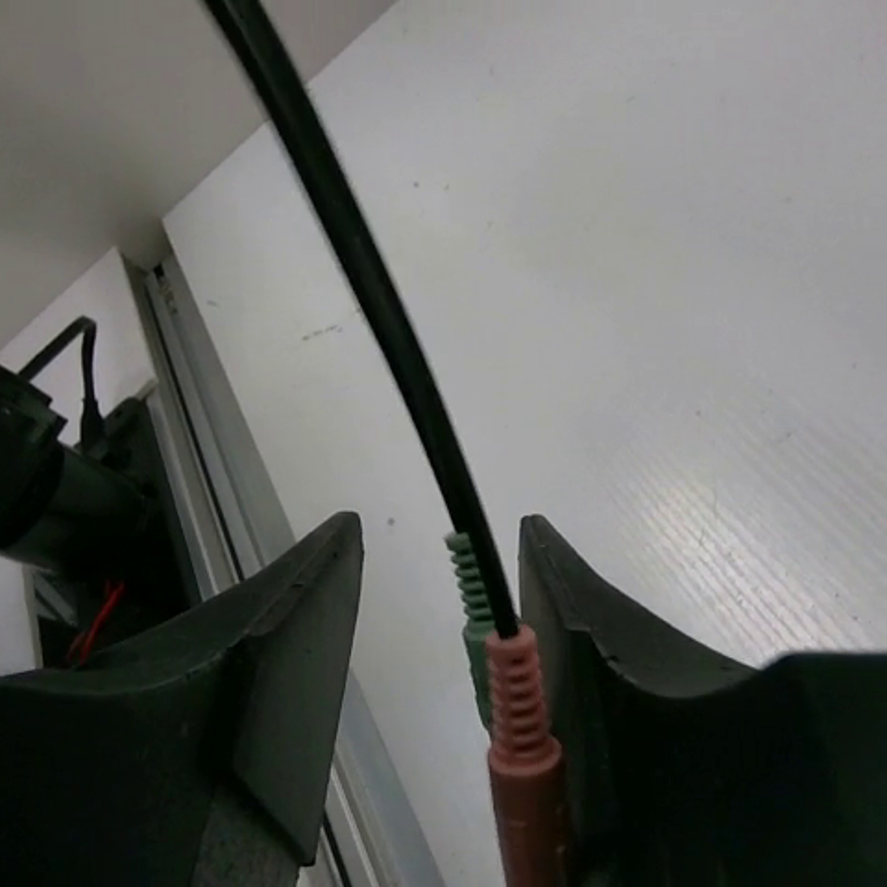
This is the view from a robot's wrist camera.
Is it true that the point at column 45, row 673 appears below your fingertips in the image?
yes

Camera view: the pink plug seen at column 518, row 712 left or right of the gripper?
right

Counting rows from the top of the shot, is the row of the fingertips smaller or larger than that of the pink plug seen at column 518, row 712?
smaller

